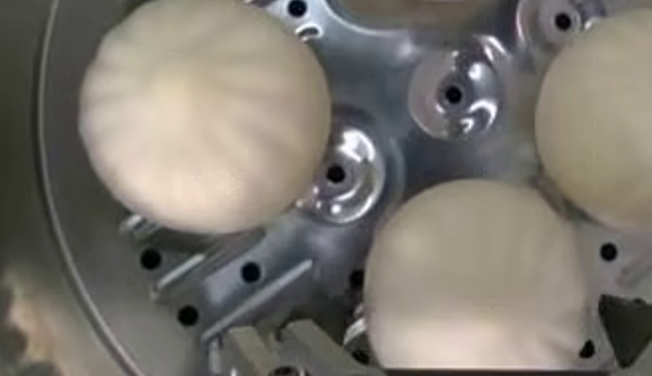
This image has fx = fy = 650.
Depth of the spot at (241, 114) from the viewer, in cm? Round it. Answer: around 19 cm
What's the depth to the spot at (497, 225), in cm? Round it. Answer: around 22 cm
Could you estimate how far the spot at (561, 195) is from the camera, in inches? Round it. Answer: around 9 in
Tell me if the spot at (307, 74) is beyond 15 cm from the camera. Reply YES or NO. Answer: YES
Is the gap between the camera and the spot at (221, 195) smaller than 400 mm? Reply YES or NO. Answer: YES
